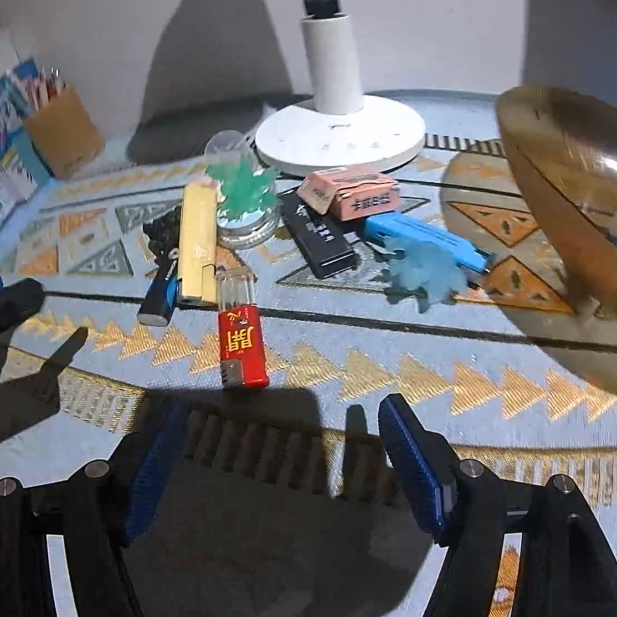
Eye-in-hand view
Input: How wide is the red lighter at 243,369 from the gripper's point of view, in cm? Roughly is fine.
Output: approx. 2 cm
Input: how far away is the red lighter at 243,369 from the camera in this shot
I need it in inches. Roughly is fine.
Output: approx. 6 in
